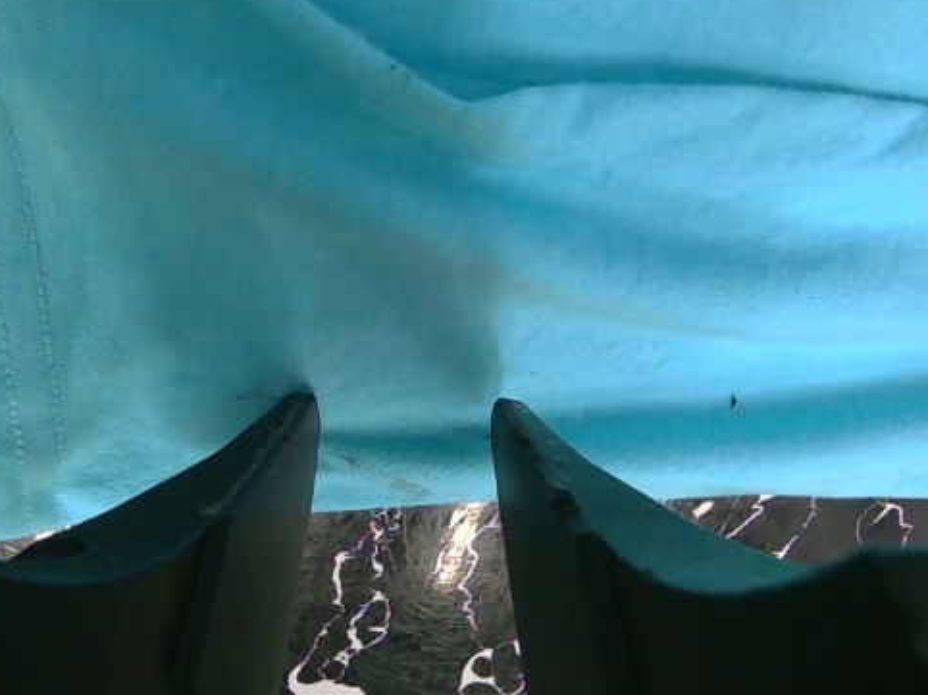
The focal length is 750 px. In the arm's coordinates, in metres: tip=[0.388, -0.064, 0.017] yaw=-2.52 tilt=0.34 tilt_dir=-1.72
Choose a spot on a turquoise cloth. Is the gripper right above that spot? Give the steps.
Turquoise cloth: at (618, 137)
Spot straight below the gripper: (397, 408)
Offset right in the picture ≈ 0.039 m
Offset up in the picture ≈ 0.053 m
Picture right, in the arm's axes = (cos(yaw), sin(yaw)) = (cos(-2.52), sin(-2.52)) = (-0.813, -0.582)
Picture up, in the arm's axes = (-sin(yaw), cos(yaw)) = (0.582, -0.813)
Move = offset right × picture right + offset up × picture up = 0.039 × (-0.813, -0.582) + 0.053 × (0.582, -0.813) = (-0.001, -0.066) m
Target = tip + move = (0.388, -0.064) + (-0.001, -0.066) = (0.387, -0.130) m
Length of the move = √((-0.001)² + (-0.066)²) = 0.066 m
Lined up (within 0.02 m)? 0.066 ≥ 0.02, so no
